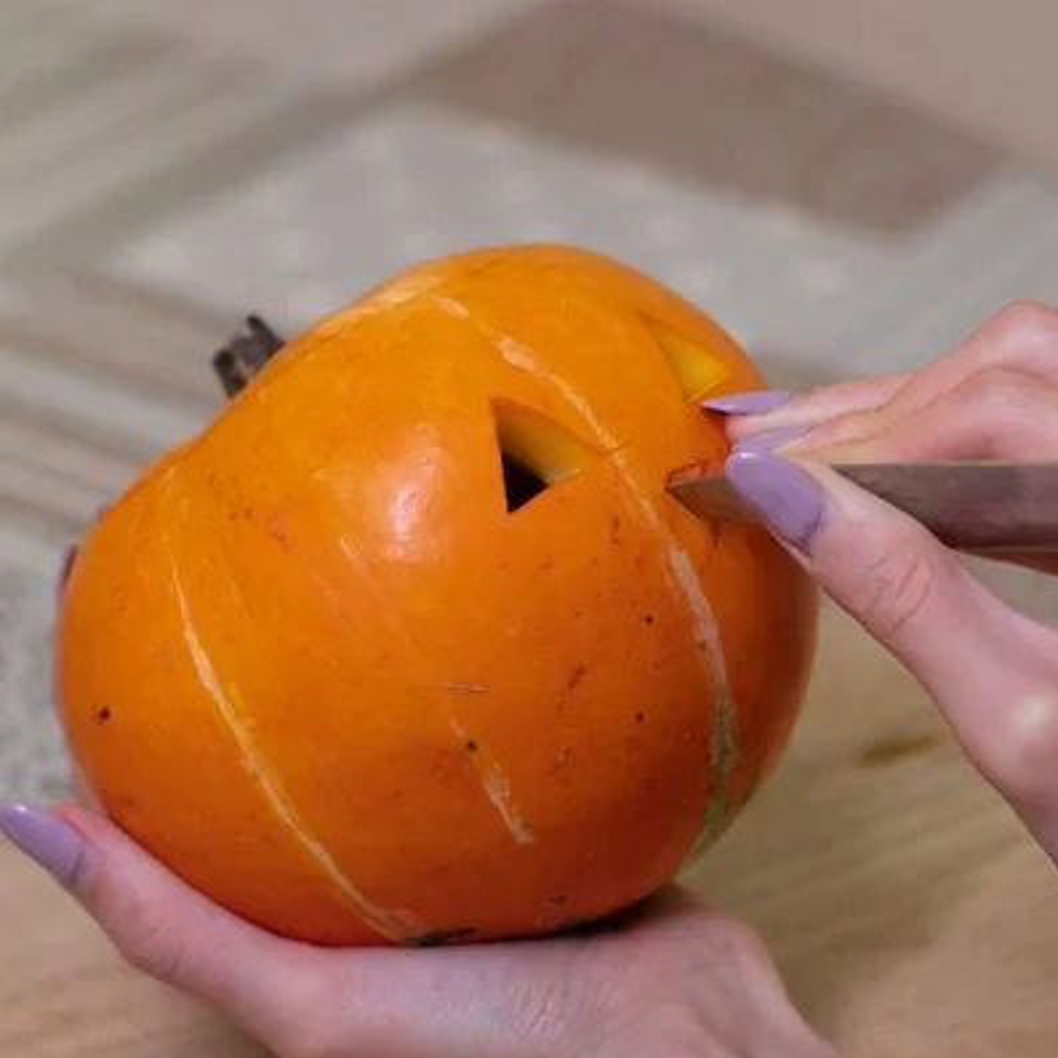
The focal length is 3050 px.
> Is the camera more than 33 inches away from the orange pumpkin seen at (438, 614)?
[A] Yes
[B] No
B
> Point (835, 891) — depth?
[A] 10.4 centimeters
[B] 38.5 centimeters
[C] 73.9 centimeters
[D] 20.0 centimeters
C
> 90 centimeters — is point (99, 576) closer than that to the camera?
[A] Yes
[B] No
A
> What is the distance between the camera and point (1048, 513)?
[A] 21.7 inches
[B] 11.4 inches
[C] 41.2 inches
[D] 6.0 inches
A
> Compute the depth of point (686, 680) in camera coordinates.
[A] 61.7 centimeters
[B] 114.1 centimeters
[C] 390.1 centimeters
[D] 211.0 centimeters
A
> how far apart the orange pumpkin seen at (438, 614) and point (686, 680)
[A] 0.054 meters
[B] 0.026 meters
A
